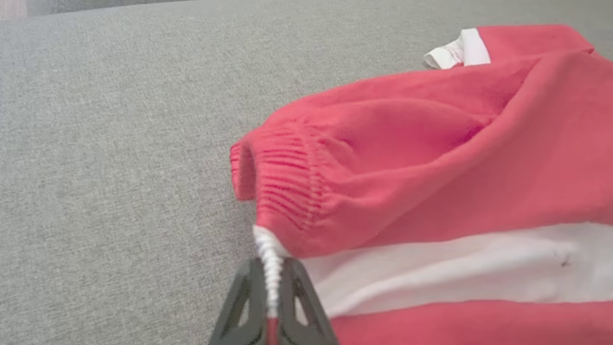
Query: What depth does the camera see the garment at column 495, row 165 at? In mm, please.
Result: About 177 mm from the camera.
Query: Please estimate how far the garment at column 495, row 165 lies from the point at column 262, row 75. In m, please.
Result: They're about 0.16 m apart.
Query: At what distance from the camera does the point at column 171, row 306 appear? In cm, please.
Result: Roughly 16 cm from the viewpoint.
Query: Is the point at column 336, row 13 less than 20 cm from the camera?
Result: No.
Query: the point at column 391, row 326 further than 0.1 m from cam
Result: Yes.
